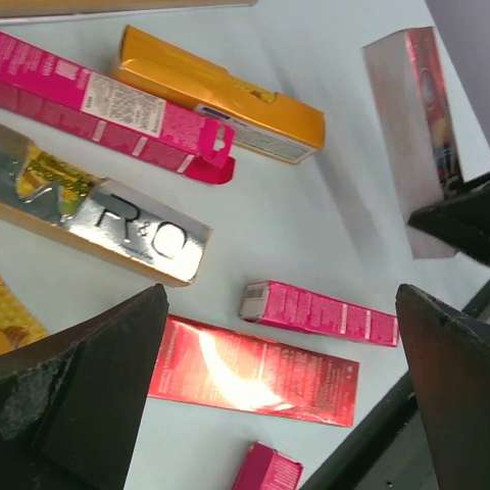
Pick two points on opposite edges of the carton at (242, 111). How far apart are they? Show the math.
True span: about 18.4 cm
Endpoints: (119, 56), (322, 147)
Span in the image = sqrt((322 - 119)^2 + (147 - 56)^2) = 222 px
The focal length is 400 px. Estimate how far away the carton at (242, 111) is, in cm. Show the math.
Distance from the camera = focal length * true span / span in the image = 400 * 18.4 / 222 = 33.2 cm
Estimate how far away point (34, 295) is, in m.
0.27
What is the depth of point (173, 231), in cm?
28.8
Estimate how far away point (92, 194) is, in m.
0.26
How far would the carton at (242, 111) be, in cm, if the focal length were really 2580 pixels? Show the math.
Distance from the camera = focal length * true span / span in the image = 2580 * 18.4 / 222 = 213.8 cm
